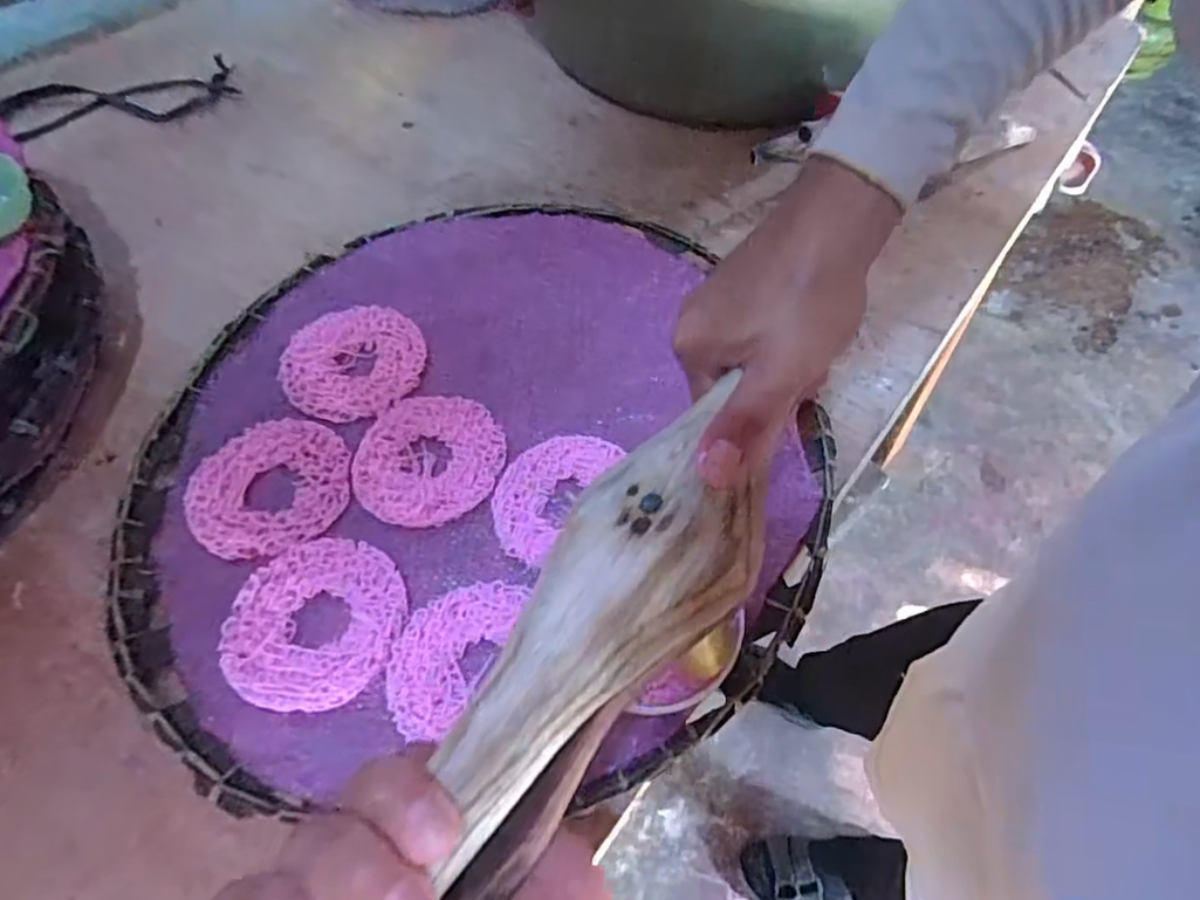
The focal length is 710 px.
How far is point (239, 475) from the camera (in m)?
0.38
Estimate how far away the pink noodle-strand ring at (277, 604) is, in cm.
34.4
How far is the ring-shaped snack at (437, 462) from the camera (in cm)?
40.0
